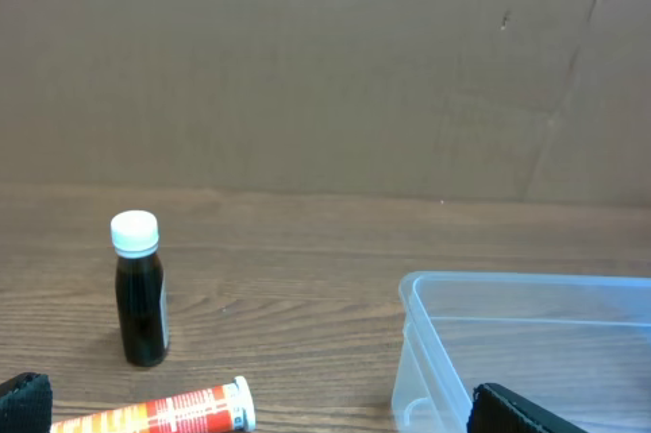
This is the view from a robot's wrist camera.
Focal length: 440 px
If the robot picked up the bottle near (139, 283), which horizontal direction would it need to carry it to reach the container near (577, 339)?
right

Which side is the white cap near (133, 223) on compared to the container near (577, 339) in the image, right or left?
left

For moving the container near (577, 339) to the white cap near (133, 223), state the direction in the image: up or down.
up

